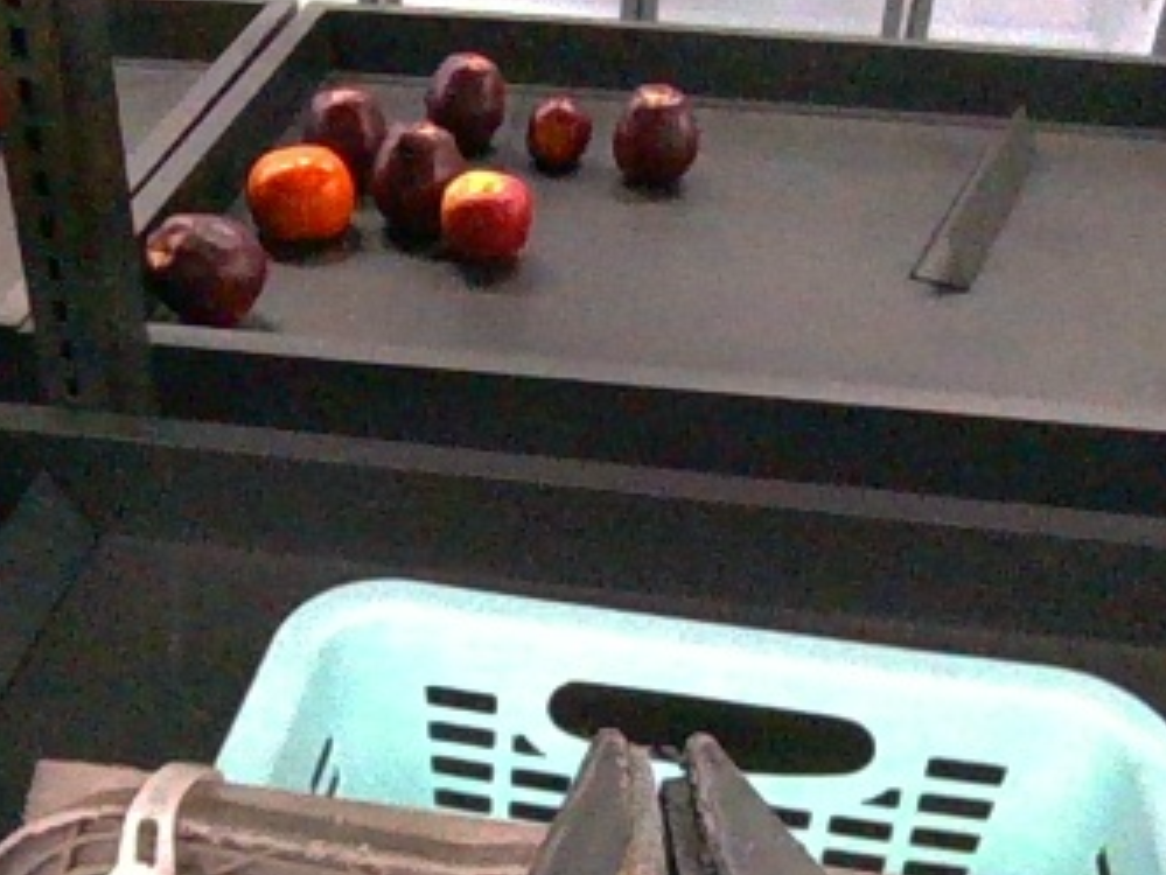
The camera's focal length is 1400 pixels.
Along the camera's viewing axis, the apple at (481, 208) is 1102 millimetres out.
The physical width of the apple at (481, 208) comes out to 69 millimetres.
